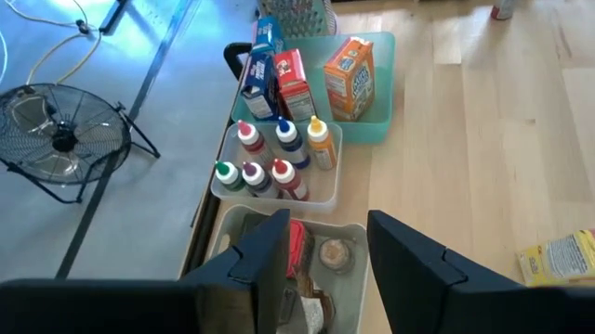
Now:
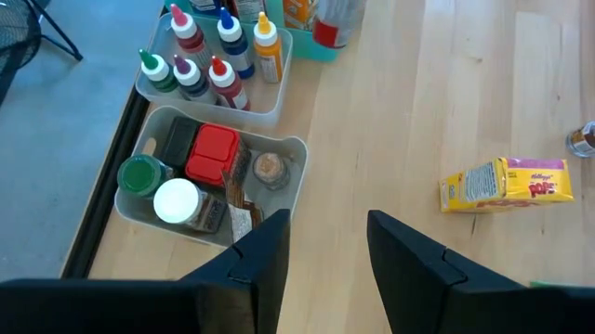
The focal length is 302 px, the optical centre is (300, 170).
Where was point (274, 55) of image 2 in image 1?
[327, 147]
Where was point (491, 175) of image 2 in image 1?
[576, 249]
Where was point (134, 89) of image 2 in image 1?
[209, 190]
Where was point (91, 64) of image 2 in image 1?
[167, 159]
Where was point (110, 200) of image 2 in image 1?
hidden
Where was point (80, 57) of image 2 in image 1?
[158, 155]
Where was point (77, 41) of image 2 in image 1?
[156, 142]
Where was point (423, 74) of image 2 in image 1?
[474, 143]
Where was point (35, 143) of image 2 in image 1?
[122, 233]
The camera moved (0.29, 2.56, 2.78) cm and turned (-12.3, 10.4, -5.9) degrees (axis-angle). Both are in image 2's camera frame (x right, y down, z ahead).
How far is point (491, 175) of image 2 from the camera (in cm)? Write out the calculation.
Same point in image 1: (576, 249)
Lens distortion: small
Corrected for the turn = (576, 249) rotated by (12.3, -10.4, 5.9) degrees = (477, 198)
Disparity in y = 198 − 175 = 23 px
Pixels from centre = 198 − 170 = 28 px
Depth = (focal length × move down − pixels from centre × move ahead) / disparity = (302 × 2.56 − 28 × 2.78) / 23 = (773.12 − 77.84) / 23 = 695.28 / 23 = 30.2 cm
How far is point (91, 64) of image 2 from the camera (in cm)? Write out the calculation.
Same point in image 1: (167, 159)
Lens distortion: small
Corrected for the turn = (167, 159) rotated by (12.3, -10.4, 5.9) degrees = (94, 69)
Disparity in y = 69 − 64 = 5 px, too small to triangulate
Depth by eye ≈ 142.6 cm
